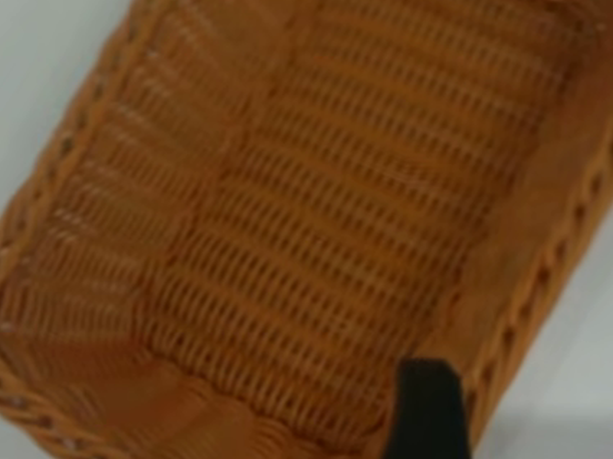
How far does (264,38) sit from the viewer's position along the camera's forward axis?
41.6 centimetres

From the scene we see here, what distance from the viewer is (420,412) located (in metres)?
0.108

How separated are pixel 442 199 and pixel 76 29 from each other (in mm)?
221

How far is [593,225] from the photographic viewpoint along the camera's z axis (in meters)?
0.303

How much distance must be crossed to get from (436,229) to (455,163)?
0.105 feet

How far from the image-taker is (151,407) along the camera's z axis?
35.9 centimetres

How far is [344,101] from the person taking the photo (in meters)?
0.414

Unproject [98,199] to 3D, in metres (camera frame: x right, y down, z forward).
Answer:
(-0.088, -0.013, 0.377)

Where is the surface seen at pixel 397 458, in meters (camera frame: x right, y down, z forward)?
(0.010, 0.026, 0.098)

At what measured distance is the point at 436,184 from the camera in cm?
39.5

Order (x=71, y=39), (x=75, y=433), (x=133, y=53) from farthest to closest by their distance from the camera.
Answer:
(x=71, y=39), (x=133, y=53), (x=75, y=433)

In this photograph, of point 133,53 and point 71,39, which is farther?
point 71,39

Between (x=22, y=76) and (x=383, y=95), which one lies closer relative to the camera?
(x=383, y=95)

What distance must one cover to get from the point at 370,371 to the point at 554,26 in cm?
17.7

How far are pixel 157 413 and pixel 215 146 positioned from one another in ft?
0.425

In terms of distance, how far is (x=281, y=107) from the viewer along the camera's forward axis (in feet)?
1.388

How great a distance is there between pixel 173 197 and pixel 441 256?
12.6 centimetres

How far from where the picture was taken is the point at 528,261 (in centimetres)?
30.5

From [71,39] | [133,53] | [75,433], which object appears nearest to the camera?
[75,433]

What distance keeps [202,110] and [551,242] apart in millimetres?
176

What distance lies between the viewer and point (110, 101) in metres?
0.364

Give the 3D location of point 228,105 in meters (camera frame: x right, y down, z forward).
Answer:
(-0.037, -0.058, 0.414)

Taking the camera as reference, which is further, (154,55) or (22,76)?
(22,76)
